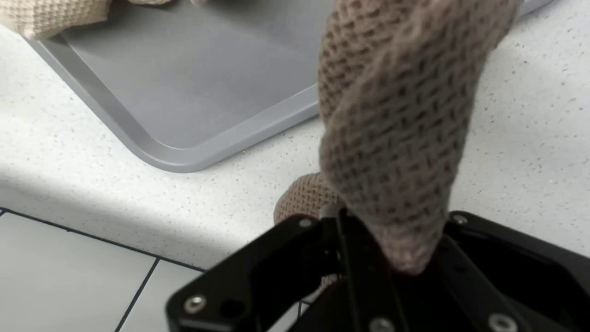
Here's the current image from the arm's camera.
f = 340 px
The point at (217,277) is 227 millimetres above the work surface.
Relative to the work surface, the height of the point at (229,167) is 0 millimetres.
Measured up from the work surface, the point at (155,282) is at 34 millimetres.
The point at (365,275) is 226 millimetres above the work surface.
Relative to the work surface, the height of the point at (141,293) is 52 millimetres.
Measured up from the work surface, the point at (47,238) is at 20 millimetres.
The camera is 283 millimetres above the work surface.
